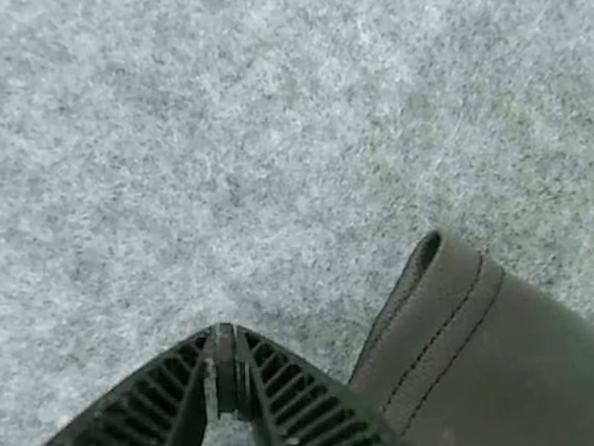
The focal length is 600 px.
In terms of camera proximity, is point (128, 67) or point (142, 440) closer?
point (142, 440)

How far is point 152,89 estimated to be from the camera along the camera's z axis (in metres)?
0.137

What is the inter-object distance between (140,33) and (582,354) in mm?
124

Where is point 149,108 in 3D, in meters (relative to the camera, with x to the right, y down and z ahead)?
(-0.034, -0.026, 0.136)

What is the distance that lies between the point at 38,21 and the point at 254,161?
5.7cm

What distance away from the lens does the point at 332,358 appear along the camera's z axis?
5.69 inches

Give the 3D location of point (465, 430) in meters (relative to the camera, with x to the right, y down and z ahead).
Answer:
(0.038, 0.047, 0.138)

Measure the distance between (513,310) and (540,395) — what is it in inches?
0.84

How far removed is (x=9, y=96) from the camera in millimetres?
130

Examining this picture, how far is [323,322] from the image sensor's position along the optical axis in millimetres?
144

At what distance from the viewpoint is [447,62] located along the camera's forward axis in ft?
0.495

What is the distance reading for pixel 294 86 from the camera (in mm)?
144

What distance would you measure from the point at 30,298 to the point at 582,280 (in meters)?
0.136

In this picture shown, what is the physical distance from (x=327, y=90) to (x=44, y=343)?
0.289ft

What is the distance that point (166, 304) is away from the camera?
0.137 meters

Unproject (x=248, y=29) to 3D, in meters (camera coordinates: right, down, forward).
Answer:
(-0.011, -0.045, 0.142)

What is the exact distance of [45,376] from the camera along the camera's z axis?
13.2 centimetres

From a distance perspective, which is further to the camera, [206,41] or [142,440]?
[206,41]

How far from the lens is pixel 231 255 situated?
14.0 centimetres

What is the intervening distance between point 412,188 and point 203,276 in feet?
0.182

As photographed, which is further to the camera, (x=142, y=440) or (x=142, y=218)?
(x=142, y=218)
